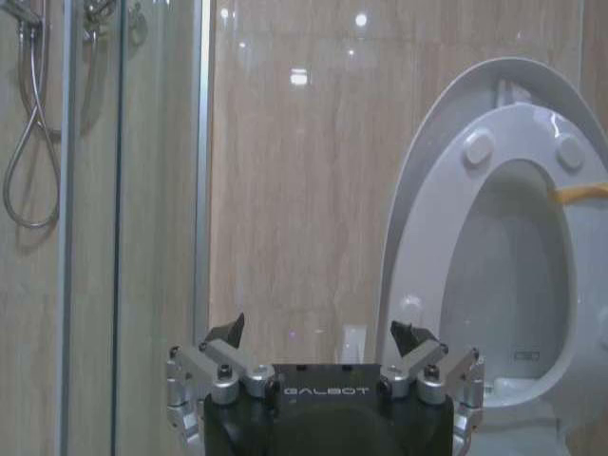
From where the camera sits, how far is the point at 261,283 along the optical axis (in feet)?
2.741

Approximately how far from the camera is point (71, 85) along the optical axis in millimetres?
407

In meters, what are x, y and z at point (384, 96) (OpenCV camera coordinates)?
(0.228, -0.290, 0.875)

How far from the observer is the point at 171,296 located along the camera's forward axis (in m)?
0.771

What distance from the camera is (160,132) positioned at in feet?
2.160

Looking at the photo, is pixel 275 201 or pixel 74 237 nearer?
pixel 74 237

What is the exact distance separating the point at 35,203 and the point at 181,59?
20.29 inches

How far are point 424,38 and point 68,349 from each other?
3.166 ft

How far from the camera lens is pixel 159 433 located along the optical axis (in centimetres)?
73.8

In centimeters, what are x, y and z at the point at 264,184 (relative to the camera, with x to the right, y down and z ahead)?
(-10.9, -9.9, 85.8)

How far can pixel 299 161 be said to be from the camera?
2.833 feet

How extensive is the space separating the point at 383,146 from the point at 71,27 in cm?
70.2

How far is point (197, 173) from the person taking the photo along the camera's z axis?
83.1 centimetres

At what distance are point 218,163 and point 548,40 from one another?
0.979m

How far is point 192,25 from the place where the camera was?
0.835 metres

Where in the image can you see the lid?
[427, 171]

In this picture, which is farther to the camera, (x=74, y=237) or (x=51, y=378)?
(x=51, y=378)

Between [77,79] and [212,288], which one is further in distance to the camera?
[212,288]
